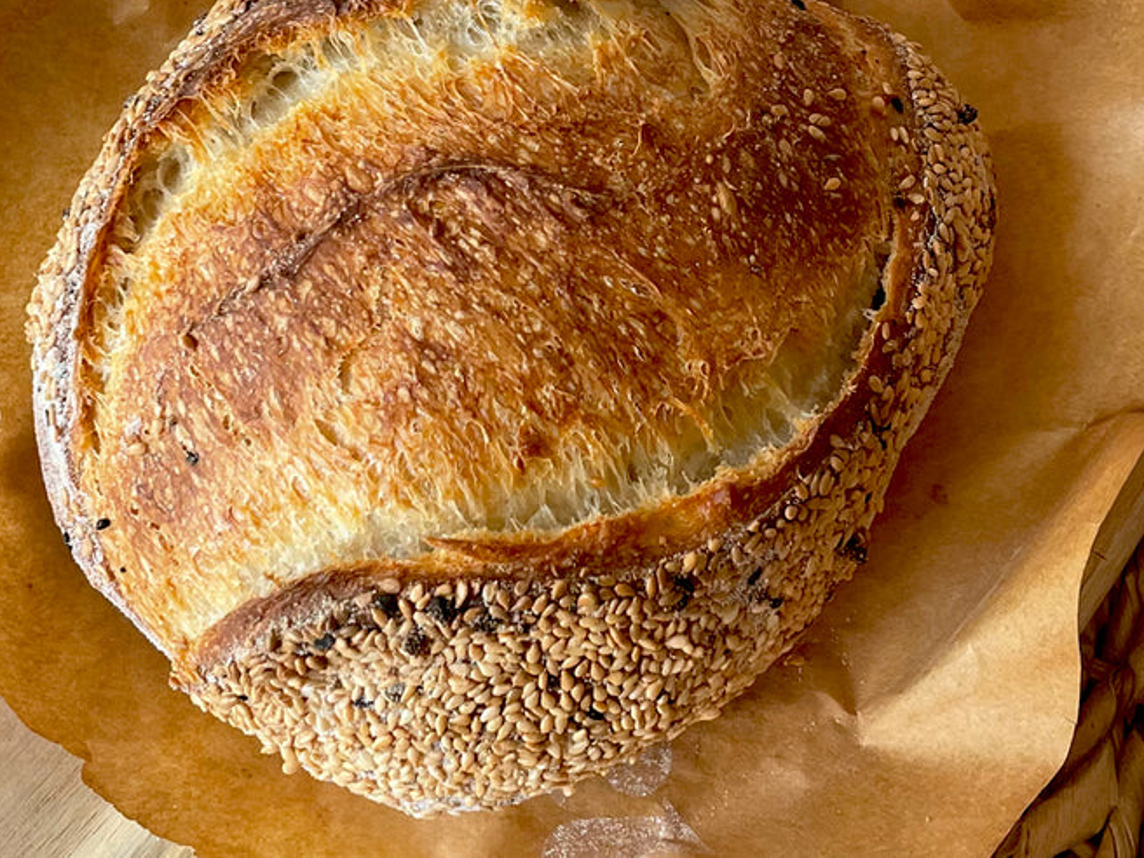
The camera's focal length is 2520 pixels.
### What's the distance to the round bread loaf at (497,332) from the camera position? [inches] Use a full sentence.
The camera sees the round bread loaf at (497,332) at a depth of 21.9 in.

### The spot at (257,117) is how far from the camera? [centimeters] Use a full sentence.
The spot at (257,117) is at a depth of 58.7 cm.

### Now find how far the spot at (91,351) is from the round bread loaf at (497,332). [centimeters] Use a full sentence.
The segment joining the round bread loaf at (497,332) and the spot at (91,351) has a length of 9.6 cm.

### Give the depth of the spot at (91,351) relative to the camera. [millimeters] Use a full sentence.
The camera sees the spot at (91,351) at a depth of 580 mm.

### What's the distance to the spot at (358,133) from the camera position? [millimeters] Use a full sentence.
The range from the camera to the spot at (358,133) is 573 mm.

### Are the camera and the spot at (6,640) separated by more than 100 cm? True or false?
false

